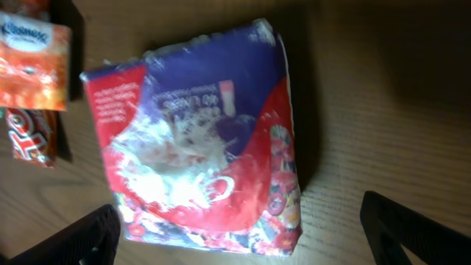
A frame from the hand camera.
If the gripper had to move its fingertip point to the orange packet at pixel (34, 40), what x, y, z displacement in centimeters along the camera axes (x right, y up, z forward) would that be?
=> (-15.8, 10.8, 9.4)
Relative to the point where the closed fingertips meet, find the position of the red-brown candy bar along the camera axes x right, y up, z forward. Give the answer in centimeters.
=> (-19.6, 4.2, 13.5)
